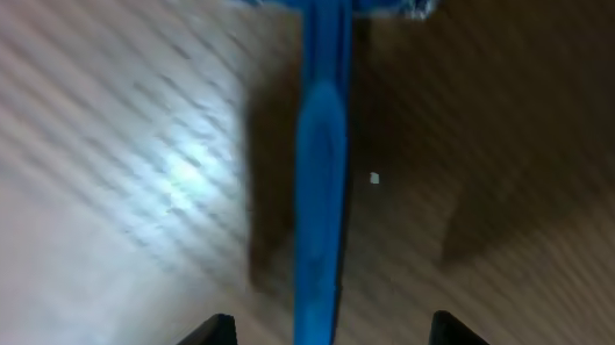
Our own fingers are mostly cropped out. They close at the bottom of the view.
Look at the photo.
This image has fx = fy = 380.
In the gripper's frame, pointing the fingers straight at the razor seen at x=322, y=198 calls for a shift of 0.001 m to the right and 0.032 m up.
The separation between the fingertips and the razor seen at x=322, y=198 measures 0.034 m.
